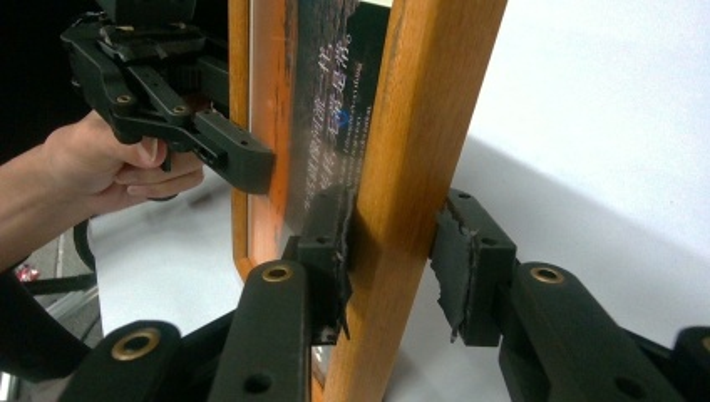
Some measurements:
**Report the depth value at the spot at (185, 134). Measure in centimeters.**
15.9

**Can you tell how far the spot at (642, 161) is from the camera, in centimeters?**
18.5

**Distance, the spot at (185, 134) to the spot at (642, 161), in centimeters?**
22.4

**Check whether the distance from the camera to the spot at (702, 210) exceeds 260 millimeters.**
No.

